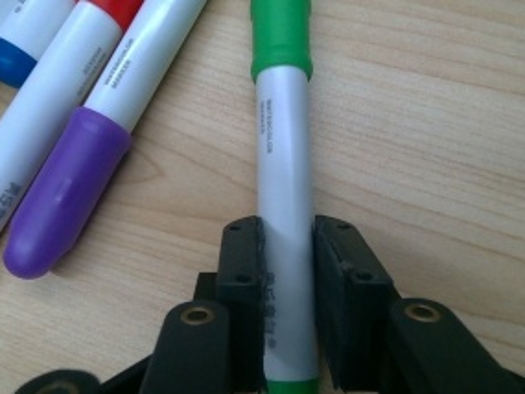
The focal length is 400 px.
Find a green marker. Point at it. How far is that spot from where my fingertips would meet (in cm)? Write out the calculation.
Where the fingertips would meet: at (285, 244), depth ≈ 11.2 cm
Green marker: at (282, 56), depth ≈ 9.2 cm
Ahead = object depth − fingertip depth = 9.2 − 11.2 = -2.0 cm
Right of the fingertips ≈ -0.2 cm
Down from the fingertips ≈ -4.5 cm
Distance = √(ahead² + right² + down²) = √((-2.0)² + (-0.2)² + (-4.5)²) = 4.9 cm
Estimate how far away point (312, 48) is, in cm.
12.5
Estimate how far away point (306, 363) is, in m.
0.087
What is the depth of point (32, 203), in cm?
10.5
